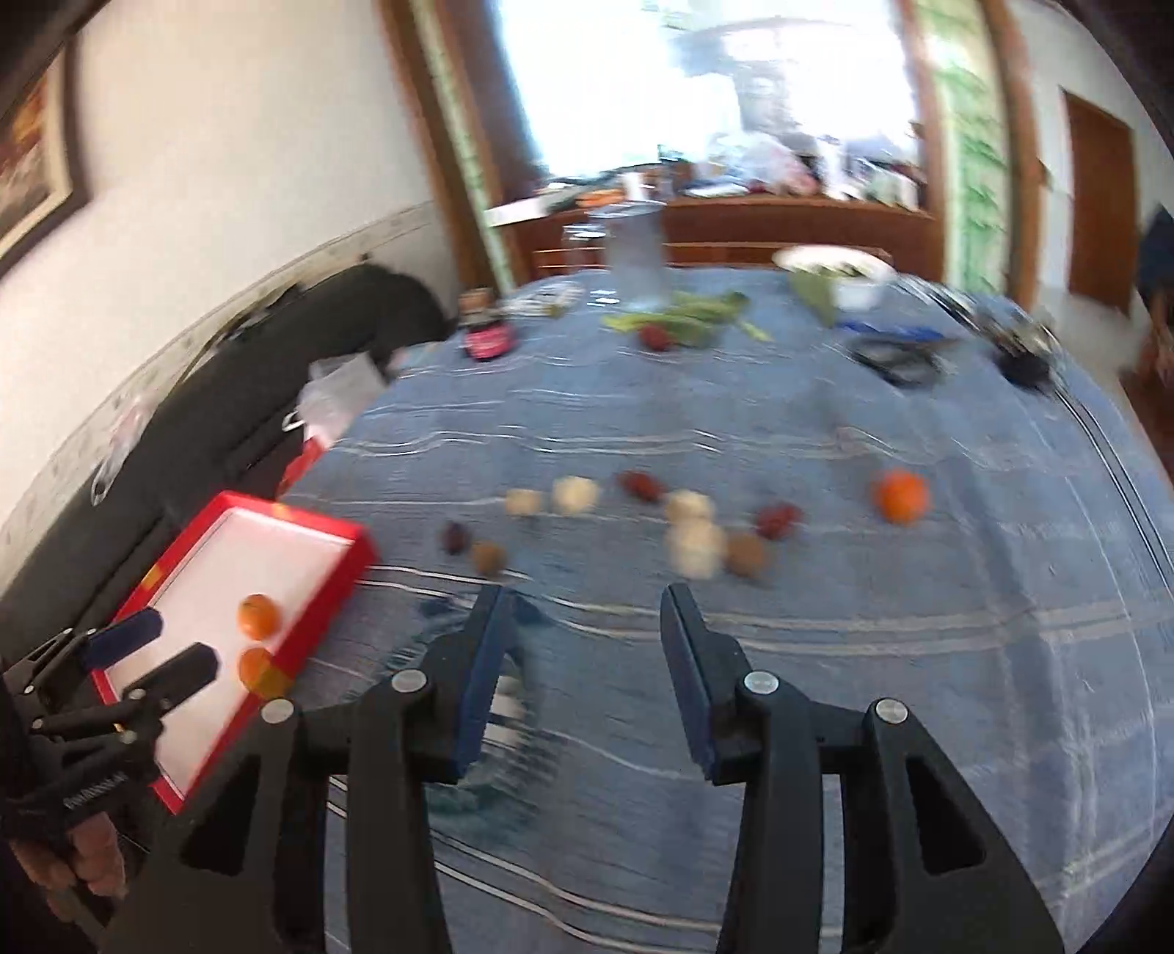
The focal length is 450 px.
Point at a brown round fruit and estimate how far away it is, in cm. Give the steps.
Pixel: (637, 485)
Edges: (619, 474), (661, 495)
Apparent size = √((661 − 619)² + (495 − 474)²) = 47 px
True size ≈ 3.4 cm
Depth = focal length × true size / apparent size = 450 × 3.4 / 47 = 32.6 cm
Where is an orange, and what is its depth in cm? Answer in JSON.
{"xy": [899, 492], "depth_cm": 22.5}
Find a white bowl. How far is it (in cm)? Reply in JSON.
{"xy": [850, 293], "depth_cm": 43.1}
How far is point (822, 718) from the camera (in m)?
0.07
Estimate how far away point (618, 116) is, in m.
1.01
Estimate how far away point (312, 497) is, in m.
0.41
